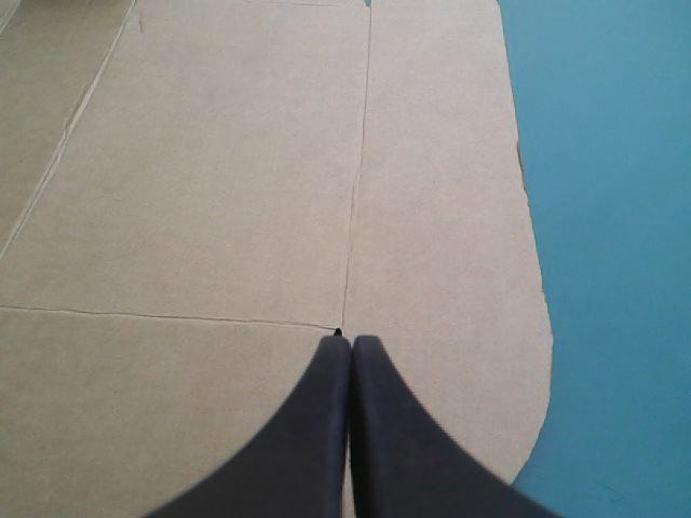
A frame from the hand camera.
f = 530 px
> If I'm looking through this camera, how far away is the surface at (560, 76)? Round it.
35 cm
> how far away is the surface at (377, 23) from the camera in this shot
Round it.
39 cm
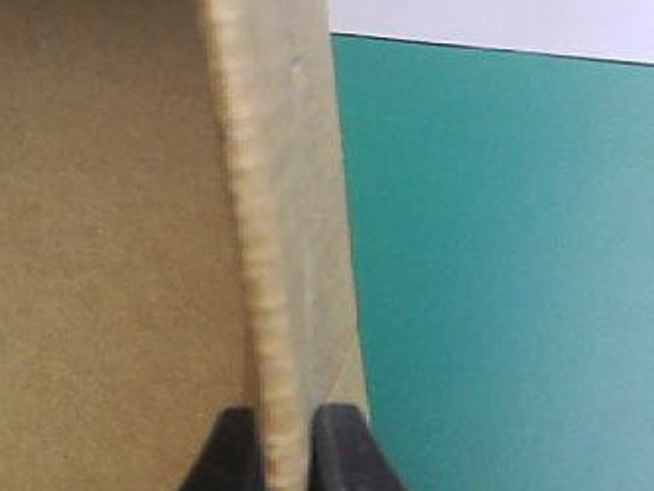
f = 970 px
> If I'm looking through this camera, how far away is the surface at (6, 152)? Round it.
22 cm
> how far away is the surface at (85, 158) from the camera in this shot
Round it.
21 cm
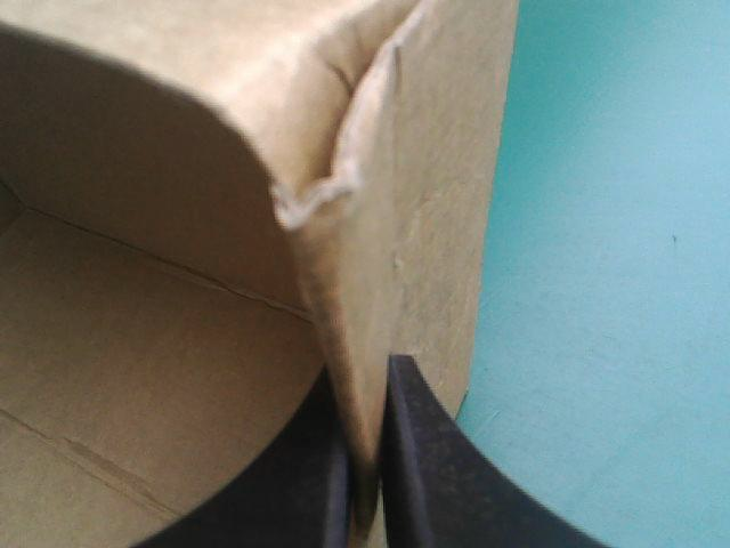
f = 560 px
> If I'm looking through this camera, how far away is the surface at (705, 22)? Round it.
37 cm
> how far away is the surface at (543, 523) from the camera in this shot
Round it.
6 cm
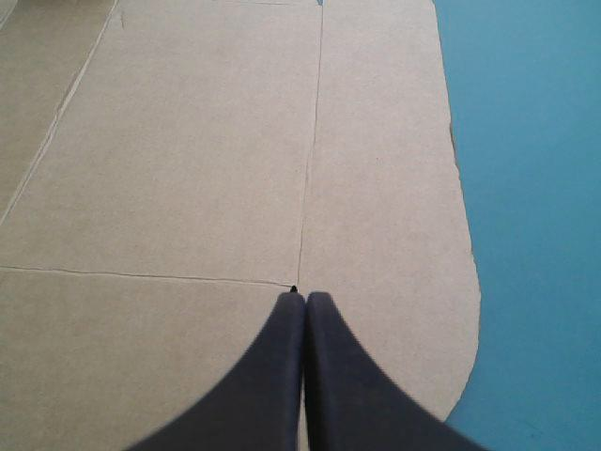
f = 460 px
> If I'm looking through this camera, how far away is the surface at (328, 317)? Round it.
10 cm
> how far away is the surface at (154, 131) from the camera in this shot
Round it.
32 cm
